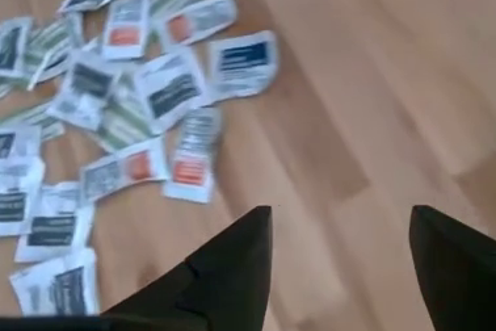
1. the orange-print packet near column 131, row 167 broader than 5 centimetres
no
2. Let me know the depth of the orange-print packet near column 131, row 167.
The depth is 29.1 centimetres.
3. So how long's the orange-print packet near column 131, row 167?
It measures roughly 6.2 centimetres.
